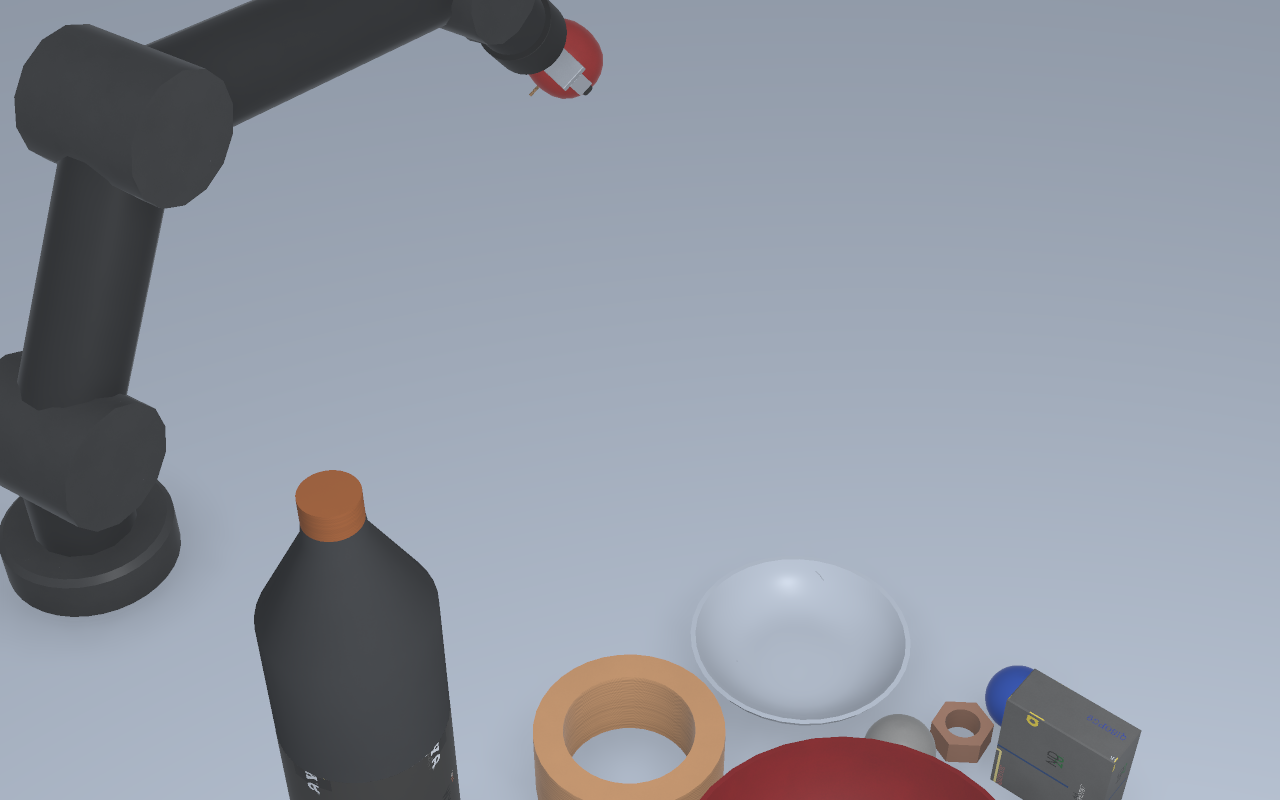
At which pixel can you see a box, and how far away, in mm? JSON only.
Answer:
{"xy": [1061, 745], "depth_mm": 1046}

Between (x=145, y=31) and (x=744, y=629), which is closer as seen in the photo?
(x=744, y=629)

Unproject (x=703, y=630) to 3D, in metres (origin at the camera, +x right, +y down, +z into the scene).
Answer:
(0.039, 0.143, 1.165)

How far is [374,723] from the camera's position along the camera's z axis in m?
0.889

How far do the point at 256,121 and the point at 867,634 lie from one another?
0.752 metres

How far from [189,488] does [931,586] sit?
0.506 metres

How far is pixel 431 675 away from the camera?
90.1 centimetres

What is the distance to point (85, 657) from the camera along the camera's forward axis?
1175mm

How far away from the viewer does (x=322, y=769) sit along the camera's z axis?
0.913 meters

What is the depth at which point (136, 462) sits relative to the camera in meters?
1.164

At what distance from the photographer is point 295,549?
86.1 cm

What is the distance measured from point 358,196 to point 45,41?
0.461 metres

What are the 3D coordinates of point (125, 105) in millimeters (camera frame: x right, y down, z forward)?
(-289, -166, 1057)

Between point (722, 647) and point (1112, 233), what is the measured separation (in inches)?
21.48

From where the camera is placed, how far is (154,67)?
107.1cm

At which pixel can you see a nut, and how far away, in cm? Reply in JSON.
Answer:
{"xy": [965, 720], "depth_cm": 113.0}

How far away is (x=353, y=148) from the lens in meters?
1.587

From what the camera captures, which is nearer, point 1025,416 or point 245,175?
point 1025,416

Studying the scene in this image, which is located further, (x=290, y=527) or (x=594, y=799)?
(x=290, y=527)
